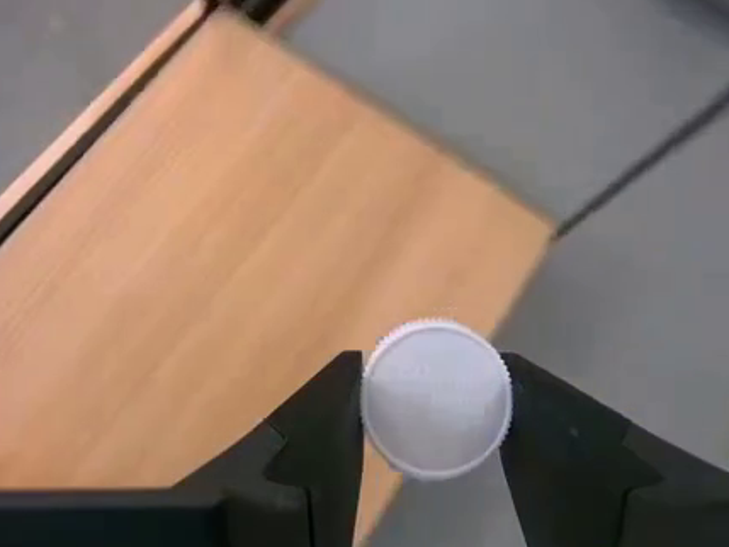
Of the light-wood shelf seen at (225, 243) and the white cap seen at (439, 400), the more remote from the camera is the light-wood shelf.
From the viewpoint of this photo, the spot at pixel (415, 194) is 0.253 metres away.
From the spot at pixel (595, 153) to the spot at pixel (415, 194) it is 0.128 metres.
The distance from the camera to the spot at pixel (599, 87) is 0.322 metres.
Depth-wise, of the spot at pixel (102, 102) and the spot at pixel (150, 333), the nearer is the spot at pixel (150, 333).
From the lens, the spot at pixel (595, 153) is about 0.311 metres away.
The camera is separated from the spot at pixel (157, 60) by 0.296 metres.
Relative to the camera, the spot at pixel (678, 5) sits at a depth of 0.338 metres.
